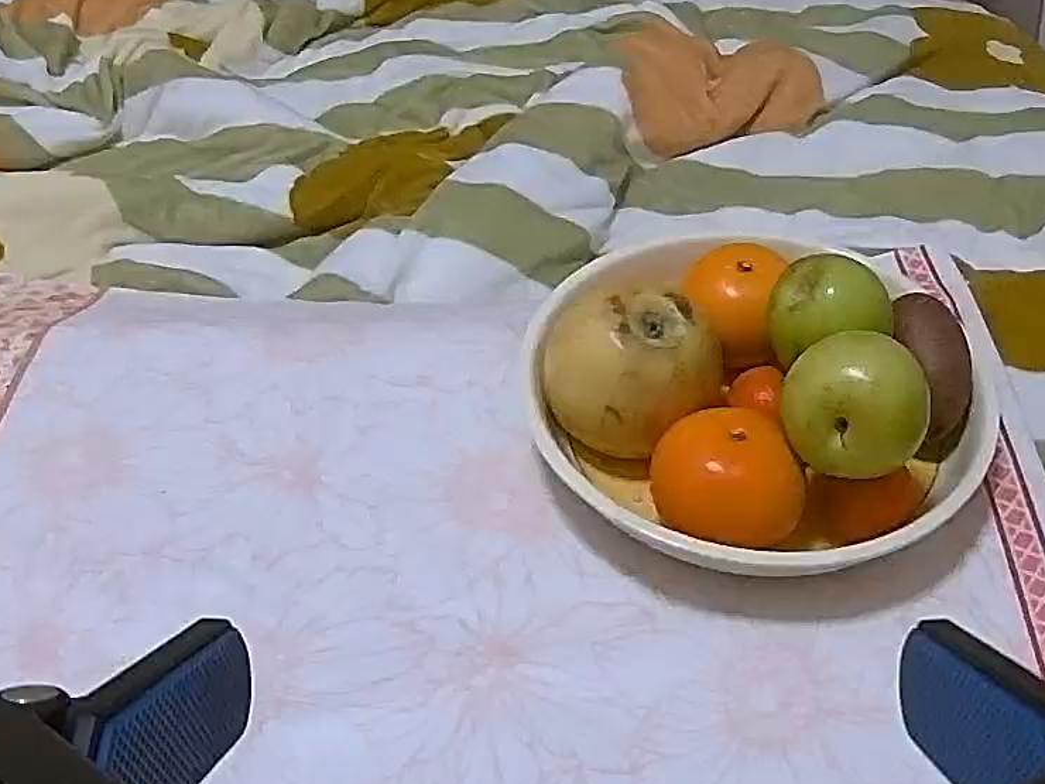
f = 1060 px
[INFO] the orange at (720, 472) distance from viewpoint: 37.6 cm
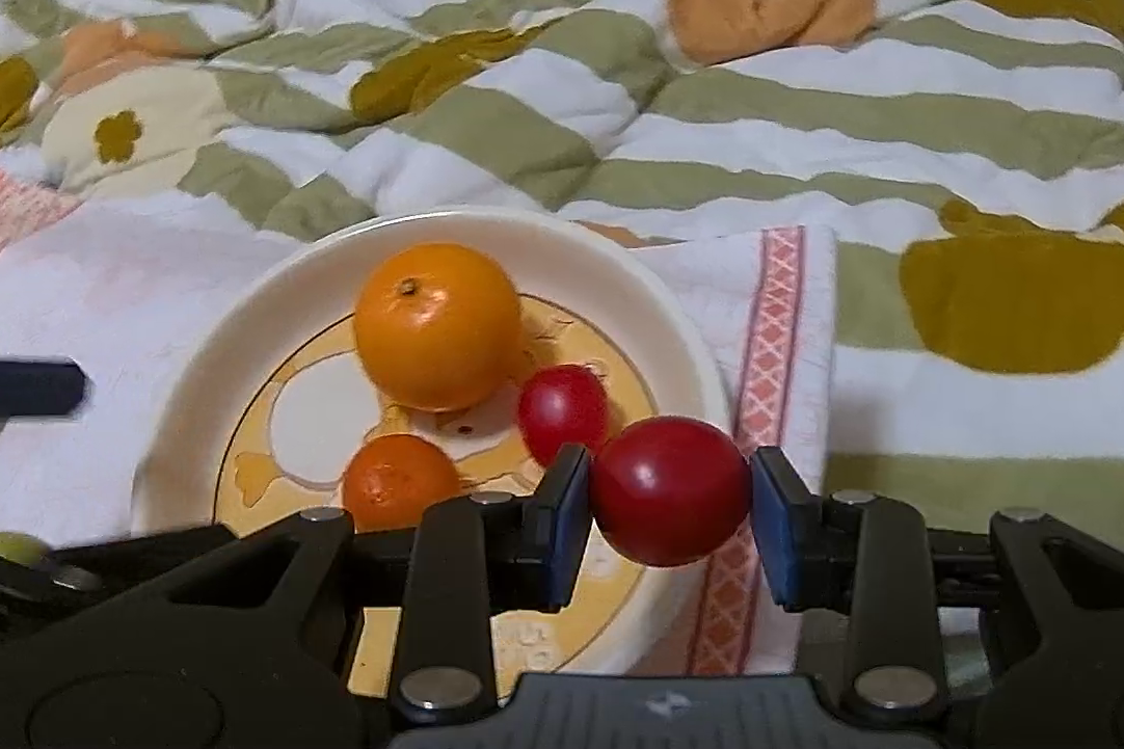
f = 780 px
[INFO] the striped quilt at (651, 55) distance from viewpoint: 70.4 cm
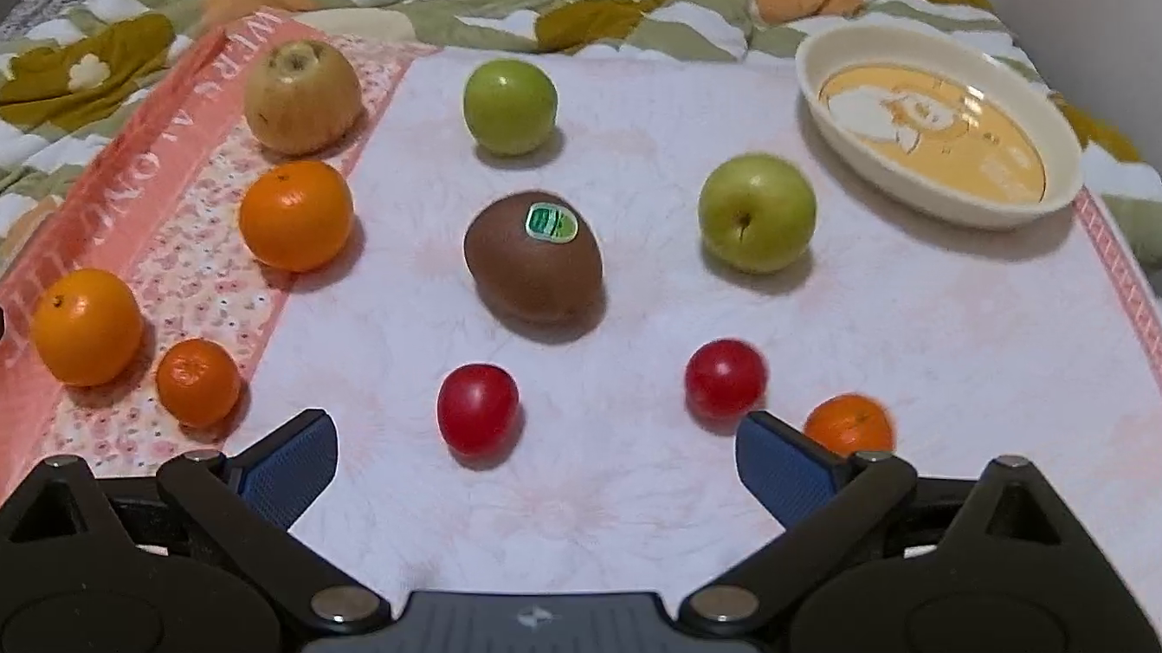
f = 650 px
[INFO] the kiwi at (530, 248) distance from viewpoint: 25.8 cm
